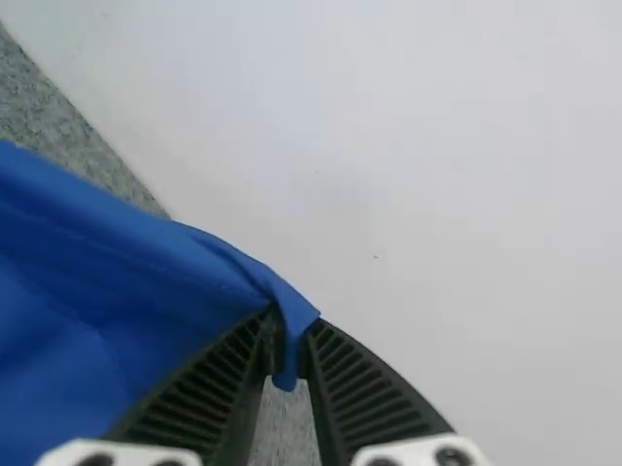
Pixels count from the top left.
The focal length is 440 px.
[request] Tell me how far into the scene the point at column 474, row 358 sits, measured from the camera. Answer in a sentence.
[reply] In this image, the depth of the point at column 474, row 358 is roughly 32.4 centimetres.
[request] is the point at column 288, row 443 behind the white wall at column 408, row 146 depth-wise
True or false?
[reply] true
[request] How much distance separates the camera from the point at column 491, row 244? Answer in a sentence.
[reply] In camera coordinates, the point at column 491, row 244 has a depth of 31.4 centimetres.
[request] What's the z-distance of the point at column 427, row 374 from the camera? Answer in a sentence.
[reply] The z-distance from the camera to the point at column 427, row 374 is 32.9 centimetres.
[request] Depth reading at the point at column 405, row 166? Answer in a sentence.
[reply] The camera depth at the point at column 405, row 166 is 31.2 centimetres.
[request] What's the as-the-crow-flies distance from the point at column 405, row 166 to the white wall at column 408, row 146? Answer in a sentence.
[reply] The distance from the point at column 405, row 166 to the white wall at column 408, row 146 is 1.4 centimetres.
